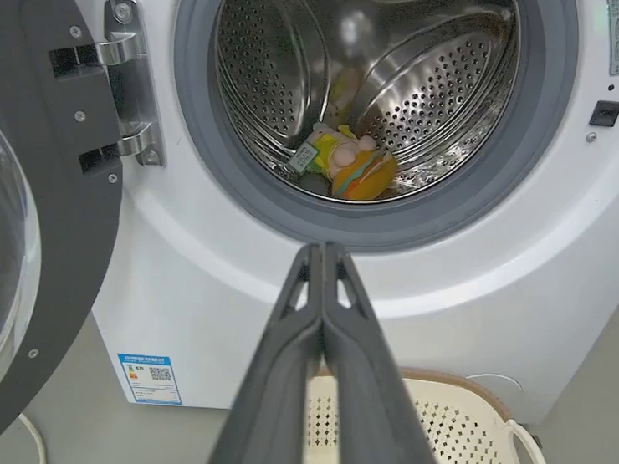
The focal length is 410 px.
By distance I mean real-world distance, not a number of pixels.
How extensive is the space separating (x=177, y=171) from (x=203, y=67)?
0.11 meters

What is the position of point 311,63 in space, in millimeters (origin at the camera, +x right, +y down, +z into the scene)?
(2, -291, 704)

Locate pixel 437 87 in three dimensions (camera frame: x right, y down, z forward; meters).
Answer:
(0.225, -0.255, 0.708)

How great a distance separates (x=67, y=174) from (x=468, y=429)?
0.52m

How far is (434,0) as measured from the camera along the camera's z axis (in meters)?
0.63

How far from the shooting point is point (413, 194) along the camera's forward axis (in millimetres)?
475

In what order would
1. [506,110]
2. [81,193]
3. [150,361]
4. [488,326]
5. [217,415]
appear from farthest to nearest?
[217,415] > [150,361] > [488,326] > [506,110] > [81,193]

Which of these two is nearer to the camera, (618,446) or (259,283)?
(259,283)

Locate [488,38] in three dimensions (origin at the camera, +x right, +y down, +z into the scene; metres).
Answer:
(0.295, -0.321, 0.655)

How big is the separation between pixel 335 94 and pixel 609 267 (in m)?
0.51

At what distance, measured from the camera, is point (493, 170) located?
393 mm

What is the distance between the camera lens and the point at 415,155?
755 millimetres

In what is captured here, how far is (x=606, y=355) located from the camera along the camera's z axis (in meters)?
0.72

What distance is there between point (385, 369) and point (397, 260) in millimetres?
391

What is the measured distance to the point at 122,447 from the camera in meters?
0.58

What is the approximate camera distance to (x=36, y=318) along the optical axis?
1.074ft

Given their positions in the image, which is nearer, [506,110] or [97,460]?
[506,110]

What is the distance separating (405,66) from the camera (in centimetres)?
69.4

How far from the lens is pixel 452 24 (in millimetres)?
650

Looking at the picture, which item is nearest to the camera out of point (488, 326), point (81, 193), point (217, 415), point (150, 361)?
point (81, 193)

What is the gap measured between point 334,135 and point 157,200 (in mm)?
360

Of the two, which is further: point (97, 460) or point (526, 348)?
point (97, 460)

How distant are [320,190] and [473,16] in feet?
1.23
